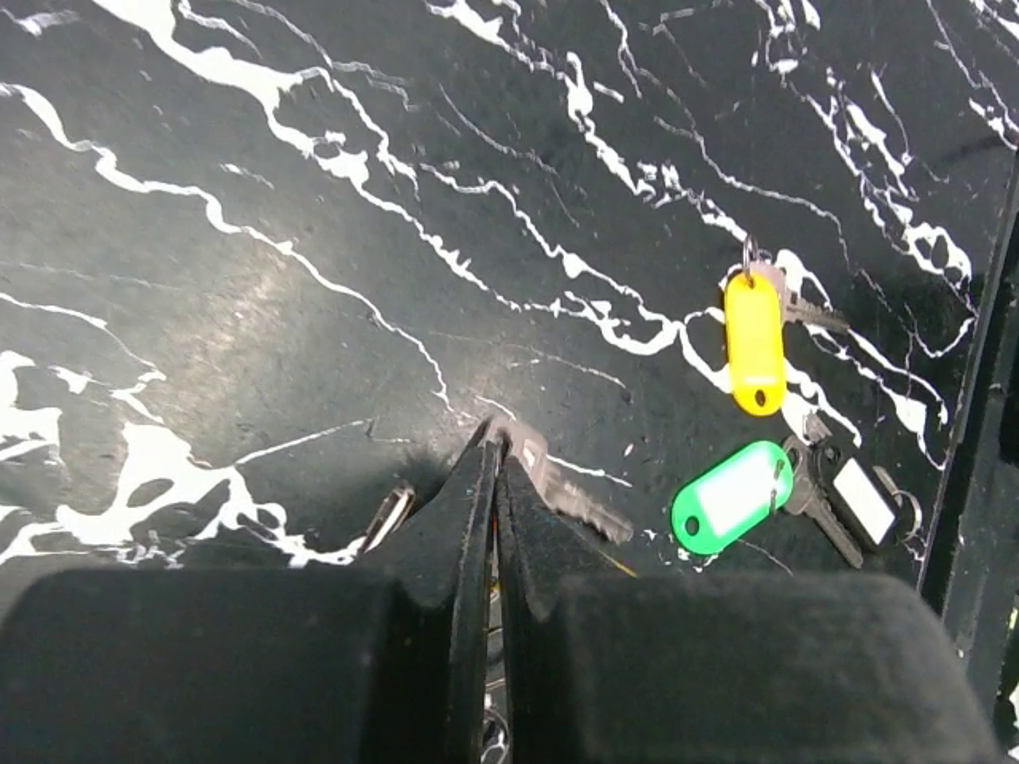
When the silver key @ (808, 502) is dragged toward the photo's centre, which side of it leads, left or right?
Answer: left
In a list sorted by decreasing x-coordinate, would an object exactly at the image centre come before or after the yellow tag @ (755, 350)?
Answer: after
